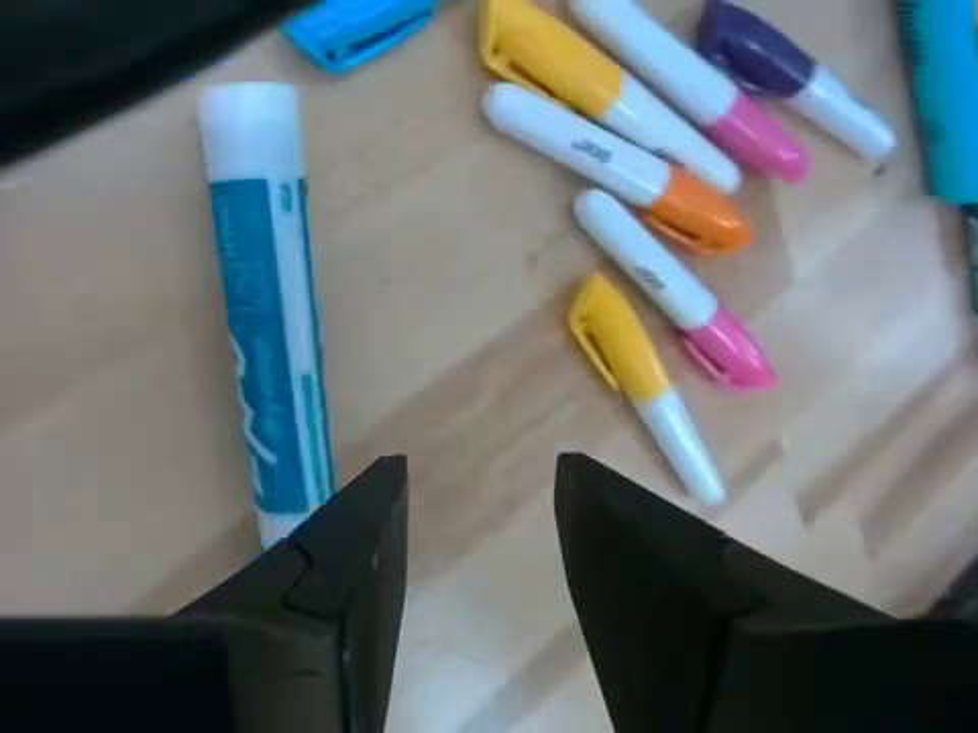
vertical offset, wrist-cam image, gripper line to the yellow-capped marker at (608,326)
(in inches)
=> up: 0.3 in
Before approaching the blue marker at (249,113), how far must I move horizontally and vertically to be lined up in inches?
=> left: 1.6 in; up: 2.3 in
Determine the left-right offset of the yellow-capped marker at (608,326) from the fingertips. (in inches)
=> right: 1.4 in
